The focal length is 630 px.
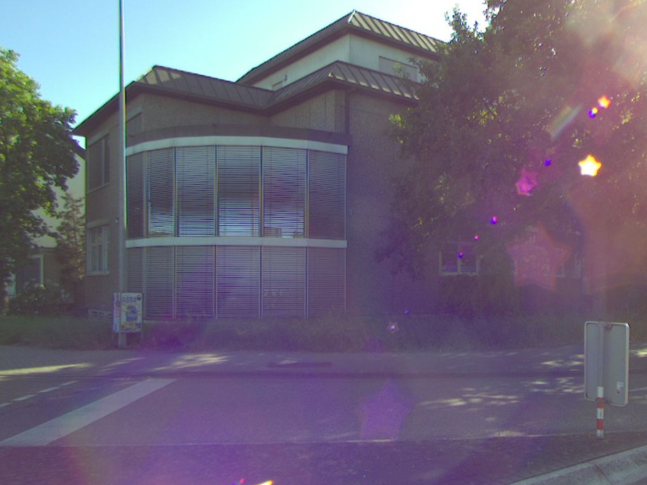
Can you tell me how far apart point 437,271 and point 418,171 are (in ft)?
34.2

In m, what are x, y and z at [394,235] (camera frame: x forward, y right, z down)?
(20.66, 2.34, -0.22)

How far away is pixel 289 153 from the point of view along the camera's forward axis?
870 inches

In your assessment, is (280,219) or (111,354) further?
(280,219)

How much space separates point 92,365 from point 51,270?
23.2 metres

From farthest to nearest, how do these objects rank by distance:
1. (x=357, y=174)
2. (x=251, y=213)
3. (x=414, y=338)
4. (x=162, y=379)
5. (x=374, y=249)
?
(x=251, y=213)
(x=357, y=174)
(x=374, y=249)
(x=414, y=338)
(x=162, y=379)

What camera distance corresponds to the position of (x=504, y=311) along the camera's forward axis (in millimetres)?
19292

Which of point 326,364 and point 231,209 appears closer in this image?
point 326,364

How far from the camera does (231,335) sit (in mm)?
14963

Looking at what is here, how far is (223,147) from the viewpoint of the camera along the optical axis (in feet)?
72.4

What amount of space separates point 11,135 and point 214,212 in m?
14.8

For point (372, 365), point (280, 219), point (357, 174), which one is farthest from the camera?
point (357, 174)

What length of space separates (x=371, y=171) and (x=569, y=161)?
388 inches

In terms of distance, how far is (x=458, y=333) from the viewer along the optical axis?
49.7 ft

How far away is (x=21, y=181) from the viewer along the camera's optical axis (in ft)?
87.1

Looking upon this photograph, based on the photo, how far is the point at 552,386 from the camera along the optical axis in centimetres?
985

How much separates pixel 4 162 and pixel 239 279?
11.6 meters

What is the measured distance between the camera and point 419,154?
17.0 metres

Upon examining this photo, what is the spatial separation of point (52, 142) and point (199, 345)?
55.4 feet

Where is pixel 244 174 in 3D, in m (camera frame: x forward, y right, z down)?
(21.91, -2.54, -2.16)

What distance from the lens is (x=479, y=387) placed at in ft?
32.1

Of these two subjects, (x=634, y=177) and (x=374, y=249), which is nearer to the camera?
(x=634, y=177)

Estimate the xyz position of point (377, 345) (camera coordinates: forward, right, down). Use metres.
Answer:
(14.52, 1.28, 2.29)
